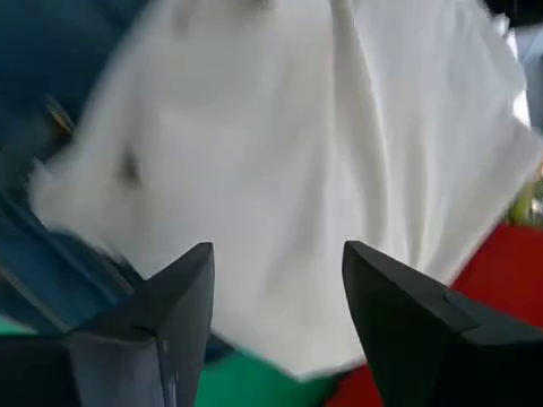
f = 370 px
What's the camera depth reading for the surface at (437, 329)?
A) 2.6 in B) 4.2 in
A) 2.6 in
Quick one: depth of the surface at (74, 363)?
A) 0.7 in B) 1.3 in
B) 1.3 in
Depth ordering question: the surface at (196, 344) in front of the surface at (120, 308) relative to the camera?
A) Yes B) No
B) No
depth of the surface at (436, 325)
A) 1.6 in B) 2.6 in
B) 2.6 in
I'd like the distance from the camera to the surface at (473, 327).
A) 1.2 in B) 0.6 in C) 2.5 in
C) 2.5 in
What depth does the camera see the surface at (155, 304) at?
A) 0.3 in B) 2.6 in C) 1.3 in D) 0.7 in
B) 2.6 in
